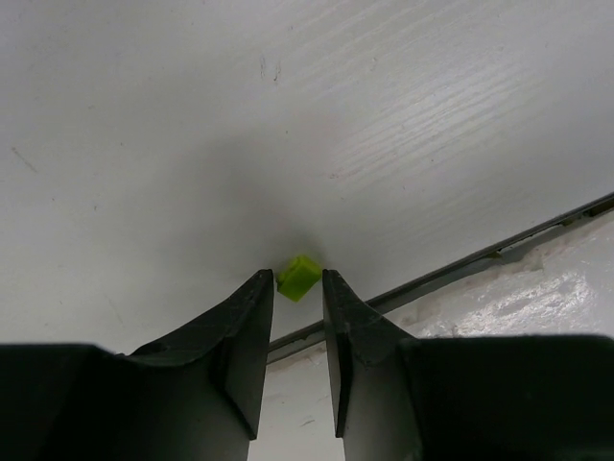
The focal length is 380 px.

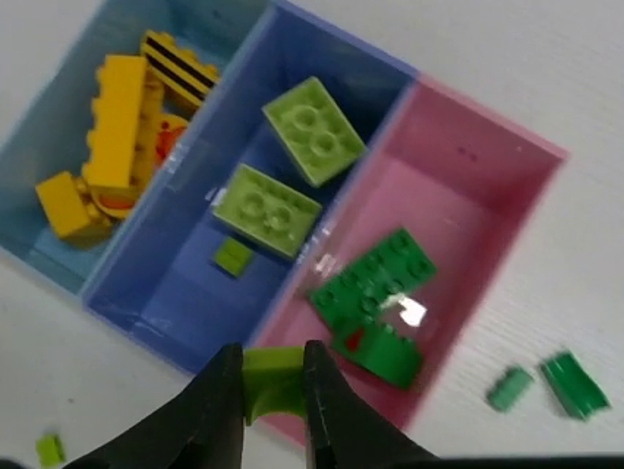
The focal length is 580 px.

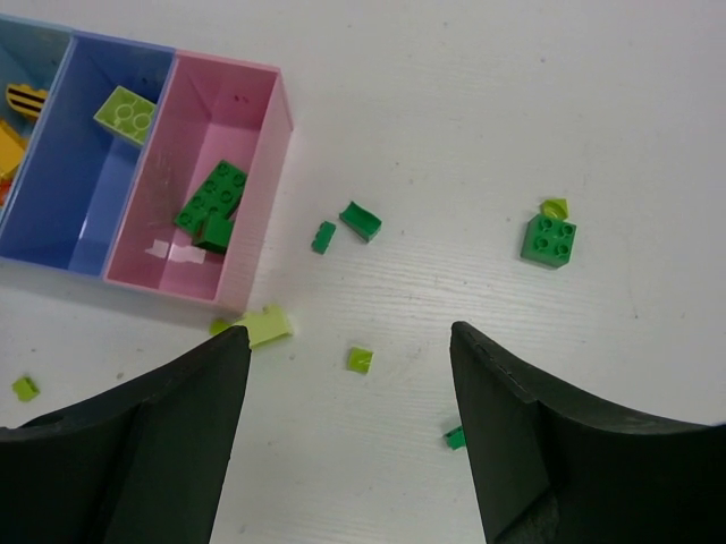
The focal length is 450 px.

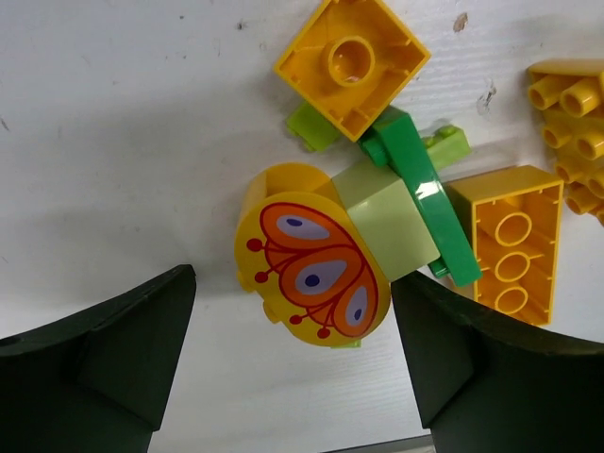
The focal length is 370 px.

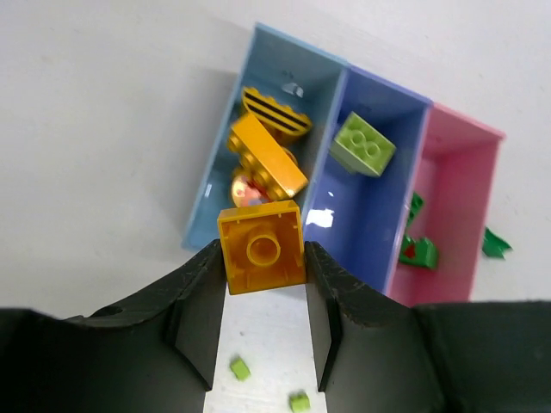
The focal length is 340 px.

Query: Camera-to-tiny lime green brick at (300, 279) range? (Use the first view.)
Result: ~14.5 centimeters
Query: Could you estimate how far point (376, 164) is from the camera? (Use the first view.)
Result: ~13.3 centimeters
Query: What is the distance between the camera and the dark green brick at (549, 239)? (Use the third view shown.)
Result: ~34.1 centimeters
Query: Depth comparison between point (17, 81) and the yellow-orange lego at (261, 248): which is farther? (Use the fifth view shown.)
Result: Point (17, 81)
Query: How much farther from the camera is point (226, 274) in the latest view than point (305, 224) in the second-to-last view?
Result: 2.1 centimeters
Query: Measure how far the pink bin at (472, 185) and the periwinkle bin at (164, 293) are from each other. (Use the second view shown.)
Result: ~17.8 centimeters
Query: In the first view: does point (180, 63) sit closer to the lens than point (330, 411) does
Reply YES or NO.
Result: YES
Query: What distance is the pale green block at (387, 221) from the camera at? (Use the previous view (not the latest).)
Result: ~11.3 centimeters
